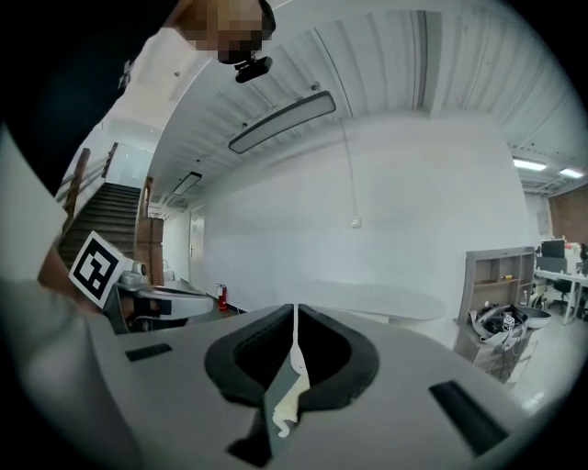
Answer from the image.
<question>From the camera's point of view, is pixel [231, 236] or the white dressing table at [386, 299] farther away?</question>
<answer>pixel [231, 236]</answer>
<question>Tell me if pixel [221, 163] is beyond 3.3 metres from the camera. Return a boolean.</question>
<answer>false</answer>
